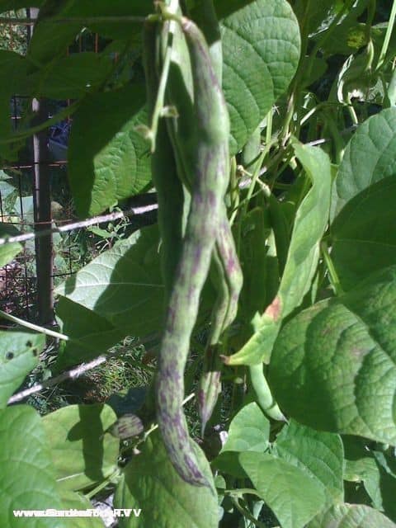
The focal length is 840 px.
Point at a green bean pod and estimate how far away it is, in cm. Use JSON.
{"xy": [193, 252], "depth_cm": 28.9}
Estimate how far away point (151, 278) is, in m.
0.459
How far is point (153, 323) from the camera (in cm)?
45.6
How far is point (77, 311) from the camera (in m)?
0.489
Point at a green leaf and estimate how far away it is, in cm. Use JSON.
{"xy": [295, 257], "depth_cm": 37.1}
